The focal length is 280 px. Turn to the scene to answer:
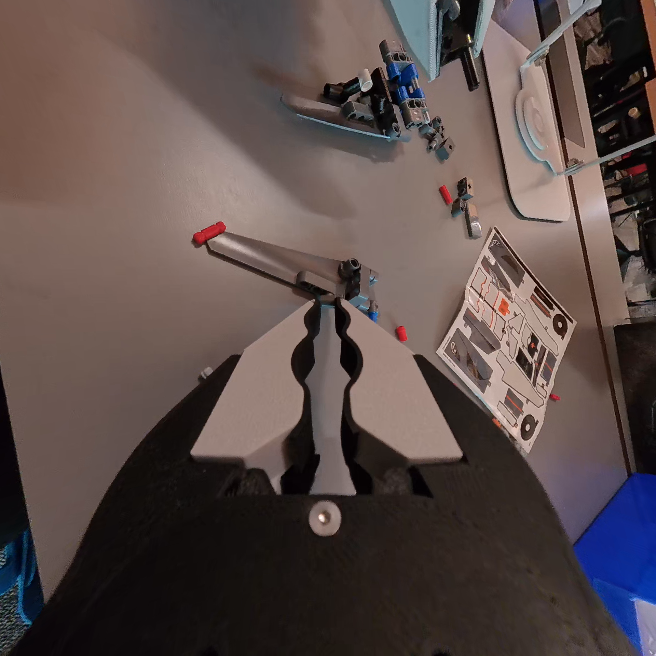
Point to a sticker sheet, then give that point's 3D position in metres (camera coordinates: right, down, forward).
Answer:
(507, 340), at (0.162, 0.012, 0.247)

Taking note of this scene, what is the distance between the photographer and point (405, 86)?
7.76 inches

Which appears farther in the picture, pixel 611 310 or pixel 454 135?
pixel 611 310

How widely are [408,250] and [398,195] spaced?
0.136 ft

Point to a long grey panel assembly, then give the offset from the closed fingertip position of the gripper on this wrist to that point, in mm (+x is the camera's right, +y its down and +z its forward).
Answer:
(284, 262), offset (-24, -20, -6)

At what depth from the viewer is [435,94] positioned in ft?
0.801

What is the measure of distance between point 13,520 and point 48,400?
8.37 inches

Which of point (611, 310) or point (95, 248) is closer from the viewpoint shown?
point (95, 248)

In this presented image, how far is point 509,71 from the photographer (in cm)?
32.1

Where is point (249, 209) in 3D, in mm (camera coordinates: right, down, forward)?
(-41, -61, 142)

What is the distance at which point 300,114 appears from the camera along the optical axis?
0.502ft

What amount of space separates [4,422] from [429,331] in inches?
8.62

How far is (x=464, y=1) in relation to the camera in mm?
114

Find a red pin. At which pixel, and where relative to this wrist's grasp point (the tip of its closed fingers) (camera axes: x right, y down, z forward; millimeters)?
(209, 232), offset (-55, -29, -27)

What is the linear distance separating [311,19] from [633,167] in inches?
185.27

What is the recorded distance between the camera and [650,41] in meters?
1.079

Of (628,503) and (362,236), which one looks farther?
(628,503)

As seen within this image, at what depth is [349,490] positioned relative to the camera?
0.508ft

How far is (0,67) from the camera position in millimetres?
98

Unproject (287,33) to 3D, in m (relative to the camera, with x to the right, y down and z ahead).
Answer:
(-0.024, -0.178, 0.166)
